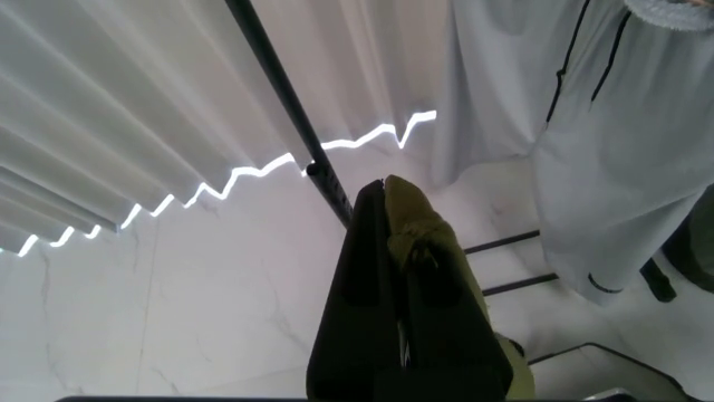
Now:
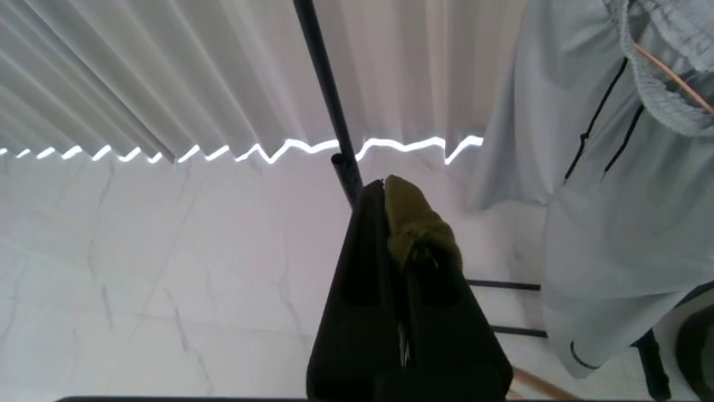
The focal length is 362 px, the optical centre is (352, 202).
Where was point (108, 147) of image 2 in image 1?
[35, 237]
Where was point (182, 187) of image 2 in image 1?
[135, 253]
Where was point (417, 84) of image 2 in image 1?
[351, 75]
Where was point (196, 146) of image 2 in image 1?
[137, 206]
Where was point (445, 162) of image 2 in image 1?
[399, 146]
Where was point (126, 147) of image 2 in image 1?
[56, 231]
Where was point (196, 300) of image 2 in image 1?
[191, 368]
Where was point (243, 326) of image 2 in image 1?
[251, 377]
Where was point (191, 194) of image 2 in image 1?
[147, 258]
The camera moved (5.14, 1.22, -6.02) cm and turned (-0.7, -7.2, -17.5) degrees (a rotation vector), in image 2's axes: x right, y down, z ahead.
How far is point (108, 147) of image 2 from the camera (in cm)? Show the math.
Match in image 1: (35, 237)
Lens distortion: small
With the camera's turn undone = (35, 237) rotated by (0.7, 7.2, 17.5) degrees = (111, 148)
Parallax in x = 111 - 108 = 3 px, too small to triangulate
Estimated depth: about 187.4 cm
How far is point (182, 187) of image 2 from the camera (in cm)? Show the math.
Match in image 1: (135, 253)
Lens distortion: small
With the camera's turn undone = (135, 253) rotated by (0.7, 7.2, 17.5) degrees = (188, 189)
Parallax in x = 188 - 182 = 6 px, too small to triangulate
Estimated depth: about 169.3 cm
